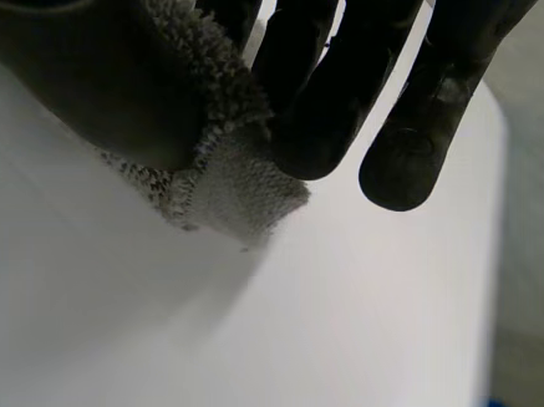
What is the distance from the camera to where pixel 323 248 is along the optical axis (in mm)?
274

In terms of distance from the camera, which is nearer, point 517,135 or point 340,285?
point 340,285

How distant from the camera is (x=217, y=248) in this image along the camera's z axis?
8.65 inches

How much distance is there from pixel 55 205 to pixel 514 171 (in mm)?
623

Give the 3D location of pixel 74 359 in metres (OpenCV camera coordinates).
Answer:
(-0.068, 0.053, 0.163)

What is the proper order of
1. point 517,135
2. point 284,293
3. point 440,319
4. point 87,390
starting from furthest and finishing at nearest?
point 517,135
point 440,319
point 284,293
point 87,390

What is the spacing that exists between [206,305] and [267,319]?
0.122 ft

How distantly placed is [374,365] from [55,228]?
0.197 meters

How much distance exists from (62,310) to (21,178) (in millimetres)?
47

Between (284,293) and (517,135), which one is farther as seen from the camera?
(517,135)

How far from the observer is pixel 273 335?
234 mm

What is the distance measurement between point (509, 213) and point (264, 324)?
0.564 m

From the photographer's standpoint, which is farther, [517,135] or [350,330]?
[517,135]

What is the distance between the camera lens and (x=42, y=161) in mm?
169

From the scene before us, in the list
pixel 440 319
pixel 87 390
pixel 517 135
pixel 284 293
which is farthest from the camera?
pixel 517 135

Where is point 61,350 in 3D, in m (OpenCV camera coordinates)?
(-0.071, 0.050, 0.161)

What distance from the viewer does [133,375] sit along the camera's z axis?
0.581ft

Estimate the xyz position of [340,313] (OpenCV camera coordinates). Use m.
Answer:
(0.038, 0.061, 0.273)

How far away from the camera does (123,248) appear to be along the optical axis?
18.6cm

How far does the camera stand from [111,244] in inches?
7.17

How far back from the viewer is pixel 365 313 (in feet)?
0.949

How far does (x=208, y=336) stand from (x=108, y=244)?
2.31 inches

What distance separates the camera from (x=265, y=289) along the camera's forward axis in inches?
9.29
